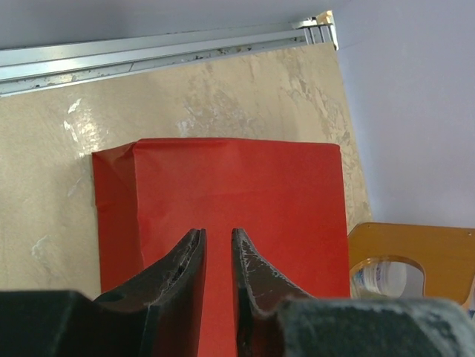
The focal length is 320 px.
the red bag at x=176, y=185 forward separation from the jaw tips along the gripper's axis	5.8 centimeters
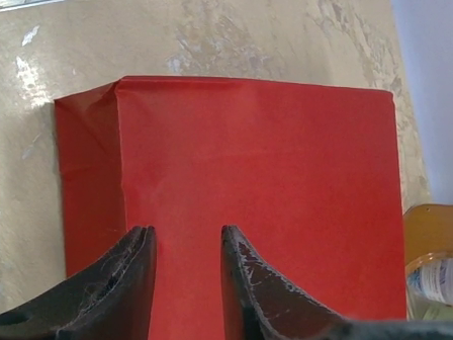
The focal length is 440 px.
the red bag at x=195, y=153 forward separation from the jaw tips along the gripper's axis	6.5 centimeters
